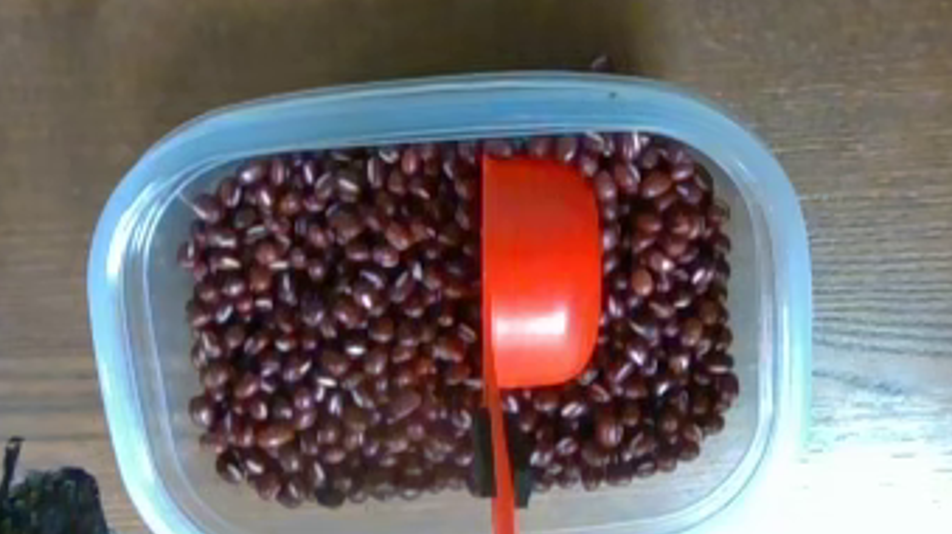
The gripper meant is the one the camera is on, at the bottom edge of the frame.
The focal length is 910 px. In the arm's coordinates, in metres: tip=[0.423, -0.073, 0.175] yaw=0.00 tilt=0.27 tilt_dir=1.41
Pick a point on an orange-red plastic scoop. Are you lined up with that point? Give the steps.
Orange-red plastic scoop: pixel (543, 223)
Where the gripper would land: (536, 269)
Gap right in the picture ≈ 0.001 m
Gap up in the picture ≈ 0.010 m
Picture right, in the arm's axes = (cos(yaw), sin(yaw)) = (cos(0.00), sin(0.00)) = (1.000, 0.000)
Picture up, in the arm's axes = (-sin(yaw), cos(yaw)) = (0.000, 1.000)
Move = gap right × picture right + gap up × picture up = 0.001 × (1.000, 0.000) + 0.010 × (0.000, 1.000) = (0.001, 0.010) m
New position = tip + move = (0.423, -0.073) + (0.001, 0.010) = (0.424, -0.063) m
Length of the move = √(0.001² + 0.010²) = 0.010 m
Lined up (within 0.02 m)? 0.010 < 0.02, so yes
